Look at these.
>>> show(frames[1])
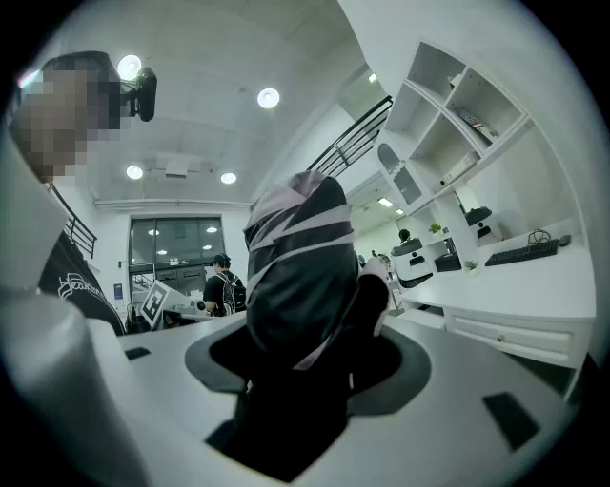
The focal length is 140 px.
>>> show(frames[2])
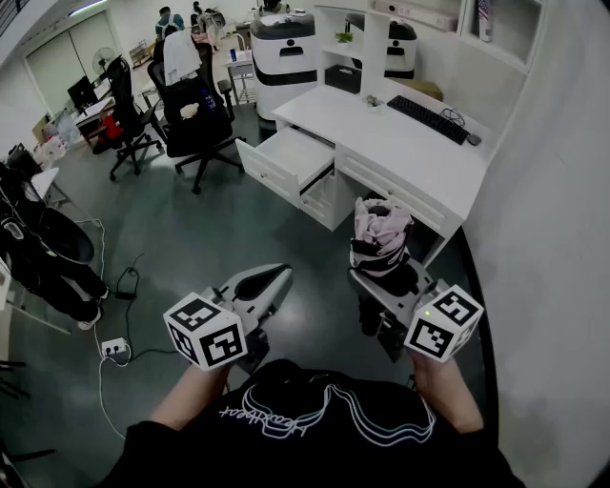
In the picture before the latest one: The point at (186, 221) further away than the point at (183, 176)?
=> yep
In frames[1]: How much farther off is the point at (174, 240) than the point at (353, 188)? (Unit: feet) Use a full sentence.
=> How much farther the point at (174, 240) is than the point at (353, 188) from the camera: 4.2 ft.
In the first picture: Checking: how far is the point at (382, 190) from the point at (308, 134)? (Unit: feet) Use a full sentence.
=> The distance separating the point at (382, 190) and the point at (308, 134) is roughly 8.6 ft.
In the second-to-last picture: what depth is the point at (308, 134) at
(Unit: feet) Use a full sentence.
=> The camera sees the point at (308, 134) at a depth of 11.6 ft.
